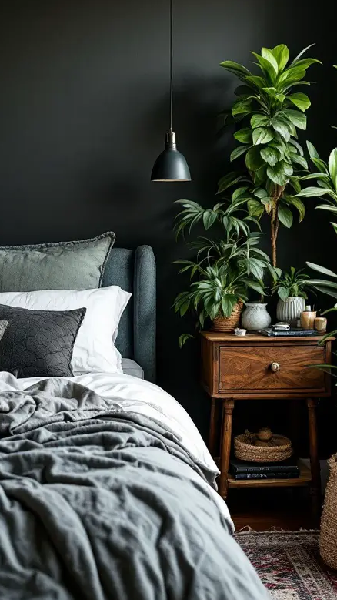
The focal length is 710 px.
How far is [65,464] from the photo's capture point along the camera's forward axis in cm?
167

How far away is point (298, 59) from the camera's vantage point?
12.1 ft

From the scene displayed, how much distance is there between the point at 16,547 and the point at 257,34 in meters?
3.03

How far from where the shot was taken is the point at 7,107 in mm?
3612

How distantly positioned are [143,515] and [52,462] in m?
0.29

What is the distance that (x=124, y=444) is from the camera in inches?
71.3

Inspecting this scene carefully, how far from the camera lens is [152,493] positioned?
1517 mm

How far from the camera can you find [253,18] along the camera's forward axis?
3.65 metres

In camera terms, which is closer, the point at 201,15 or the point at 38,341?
the point at 38,341

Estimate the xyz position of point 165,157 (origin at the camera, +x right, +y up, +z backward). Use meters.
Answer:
(-0.01, 0.66, -3.26)

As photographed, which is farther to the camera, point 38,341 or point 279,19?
point 279,19

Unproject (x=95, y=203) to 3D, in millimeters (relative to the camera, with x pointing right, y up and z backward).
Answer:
(-379, 496, -3670)

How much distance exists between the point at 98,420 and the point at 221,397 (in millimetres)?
1349

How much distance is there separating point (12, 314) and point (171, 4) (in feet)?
6.11

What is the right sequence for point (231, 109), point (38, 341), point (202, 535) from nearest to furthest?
point (202, 535), point (38, 341), point (231, 109)

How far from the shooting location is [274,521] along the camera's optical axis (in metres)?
3.24

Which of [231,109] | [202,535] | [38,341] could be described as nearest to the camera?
[202,535]

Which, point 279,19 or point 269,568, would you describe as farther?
point 279,19

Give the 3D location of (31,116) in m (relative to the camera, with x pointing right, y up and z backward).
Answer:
(-0.70, 0.93, -3.62)

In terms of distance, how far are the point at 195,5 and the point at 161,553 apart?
301cm

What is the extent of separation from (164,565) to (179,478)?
1.16 feet

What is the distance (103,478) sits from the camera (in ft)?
5.22

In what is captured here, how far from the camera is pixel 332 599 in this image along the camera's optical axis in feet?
8.25
